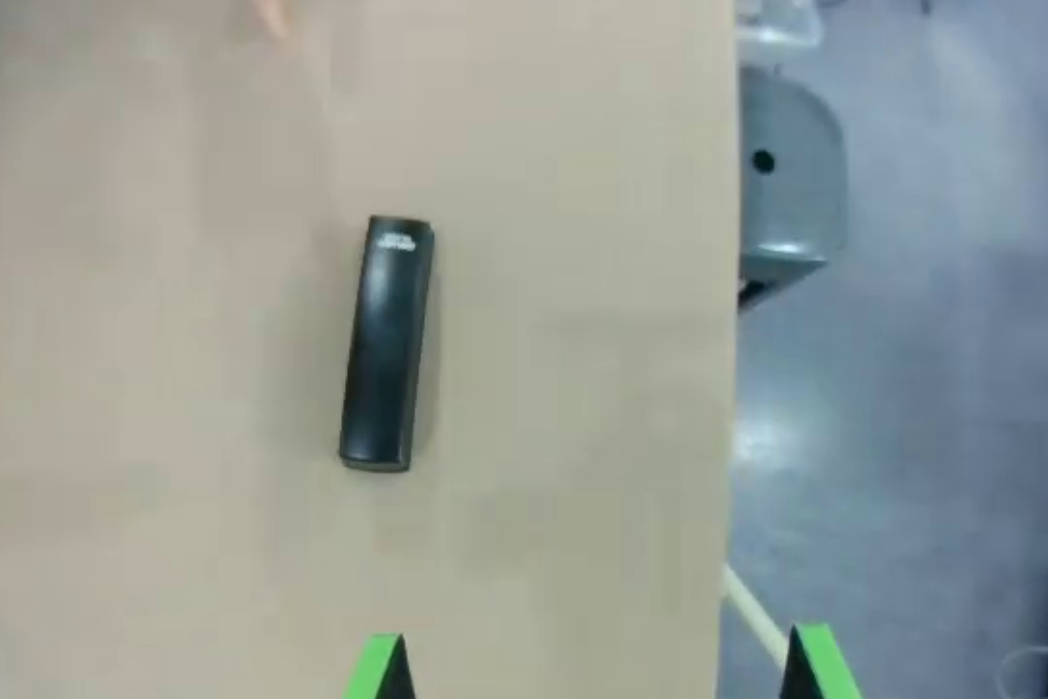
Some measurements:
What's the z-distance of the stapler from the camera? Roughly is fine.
28 cm
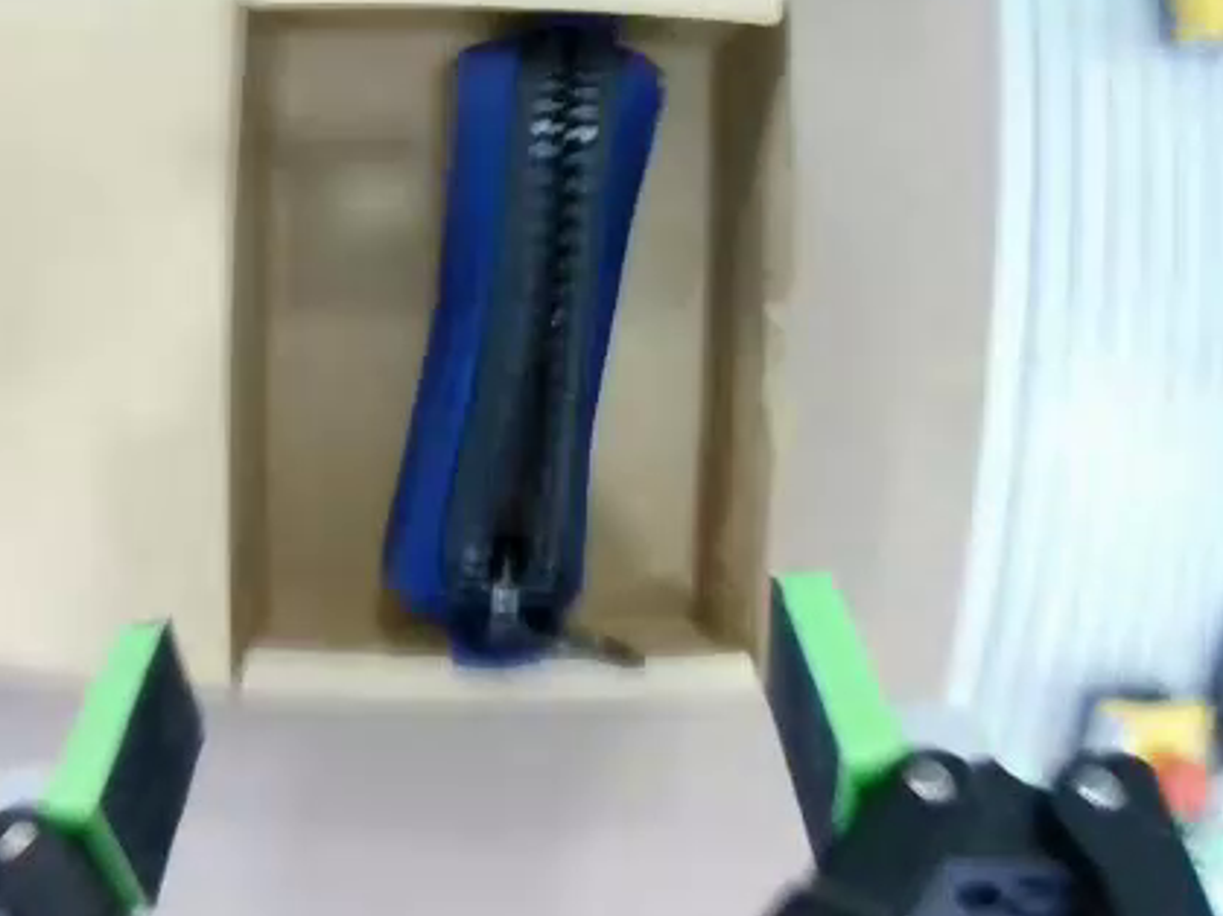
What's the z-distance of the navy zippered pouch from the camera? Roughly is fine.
32 cm
